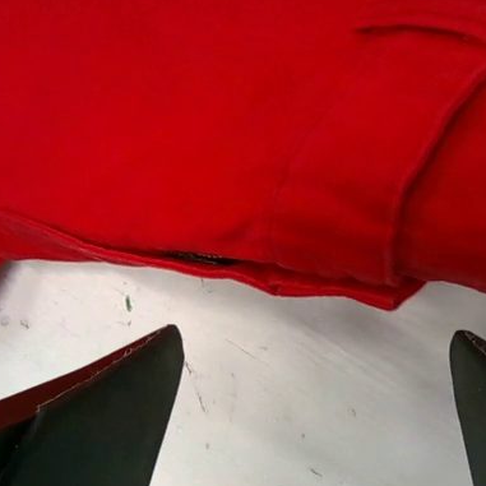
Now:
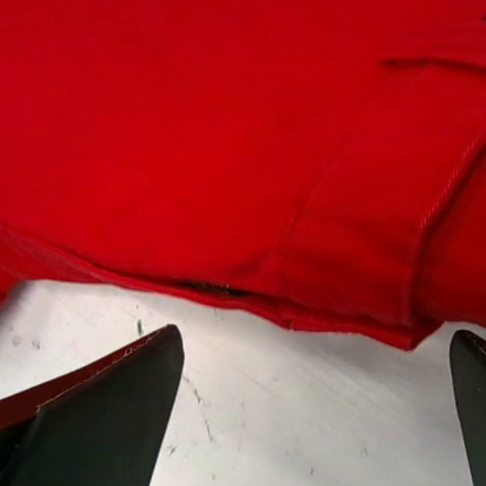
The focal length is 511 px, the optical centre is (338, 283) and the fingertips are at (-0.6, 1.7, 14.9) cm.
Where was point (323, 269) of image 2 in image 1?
[310, 233]
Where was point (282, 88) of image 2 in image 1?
[264, 57]
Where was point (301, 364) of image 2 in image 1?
[289, 331]
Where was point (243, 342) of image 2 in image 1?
[230, 312]
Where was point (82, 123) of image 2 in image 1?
[62, 97]
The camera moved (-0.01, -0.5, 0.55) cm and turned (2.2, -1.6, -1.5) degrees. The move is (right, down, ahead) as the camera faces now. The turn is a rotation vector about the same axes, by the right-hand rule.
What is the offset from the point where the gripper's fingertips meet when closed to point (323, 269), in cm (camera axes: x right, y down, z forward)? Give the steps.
Same point in image 1: (310, 233)
Lens distortion: small
Without the rotation = (310, 233) rotated by (-2.2, 1.6, 1.5) degrees = (325, 252)
Disparity in y = 252 - 269 = -17 px
Pixels from centre = 252 - 283 = -31 px
Depth = (focal length * move down - pixels from centre * move ahead) / disparity = (511 * (-0.5) - (-31) * 0.55) / (-17) = (-255.5 - (-17.05)) / (-17) = -238.45 / (-17) = 14.0 cm
Right of the camera = (x - centre x) * depth / focal length = (323 - 338) * 14.0 / 511 = -0.4 cm
Down from the camera = (y - centre y) * depth / focal length = (269 - 283) * 14.0 / 511 = -0.4 cm
From the fingertips = (right, down, depth) - fingertips = (-0.4, -0.4, 14.0) - (-0.6, 1.7, 14.9) = (0.2, -2.1, -0.9) cm
Between the fingers? no
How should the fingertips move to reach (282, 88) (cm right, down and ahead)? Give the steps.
Same point in image 1: (264, 57)
Lens distortion: small
Without the rotation = (264, 57) rotated by (-2.2, 1.6, 1.5) degrees = (285, 79)
Disparity in y = 79 - 88 = -9 px, too small to triangulate
Estimated depth: about 18.8 cm
Right of the camera = (x - centre x) * depth / focal length = (282 - 338) * 18.8 / 511 = -2.1 cm
Down from the camera = (y - centre y) * depth / focal length = (88 - 283) * 18.8 / 511 = -7.2 cm
From the fingertips = (right, down, depth) - fingertips = (-2.1, -7.2, 18.8) - (-0.6, 1.7, 14.9) = (-1.5, -8.9, 3.9) cm
Between the fingers? no
